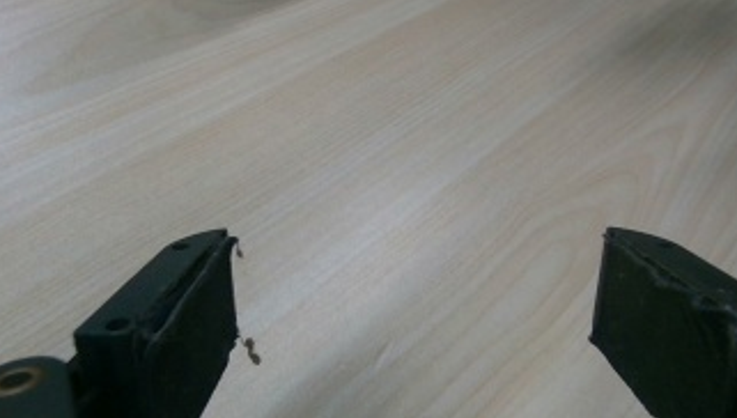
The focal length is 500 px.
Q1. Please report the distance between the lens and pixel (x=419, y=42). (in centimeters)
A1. about 24.0cm

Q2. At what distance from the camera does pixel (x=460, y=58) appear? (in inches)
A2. about 9.3in

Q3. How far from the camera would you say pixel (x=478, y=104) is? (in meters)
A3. about 0.219m

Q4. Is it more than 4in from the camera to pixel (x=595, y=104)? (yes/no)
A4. yes

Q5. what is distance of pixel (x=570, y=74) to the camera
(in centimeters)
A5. about 24.4cm

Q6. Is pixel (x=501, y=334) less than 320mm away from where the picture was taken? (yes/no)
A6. yes

